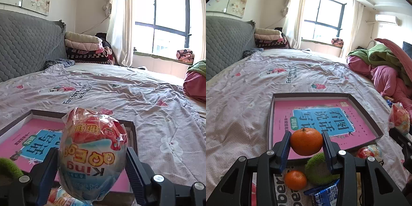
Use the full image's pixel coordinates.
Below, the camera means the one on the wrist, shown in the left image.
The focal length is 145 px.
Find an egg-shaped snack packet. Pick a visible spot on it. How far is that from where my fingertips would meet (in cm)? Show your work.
Where the fingertips would meet: at (93, 153), depth: about 12.9 cm
Egg-shaped snack packet: at (93, 155), depth: about 8.9 cm
Forward = object depth - fingertip depth = 8.9 - 12.9 = -4.0 cm
Right of the fingertips: about 0.0 cm
Down from the fingertips: about -0.9 cm
Straight-line distance = sqrt(forward^2 + right^2 + down^2) = sqrt((-4.0)^2 + 0.0^2 + (-0.9)^2) = 4.1 cm
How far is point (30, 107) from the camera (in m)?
0.473
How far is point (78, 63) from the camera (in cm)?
169.9
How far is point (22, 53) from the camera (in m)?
1.034
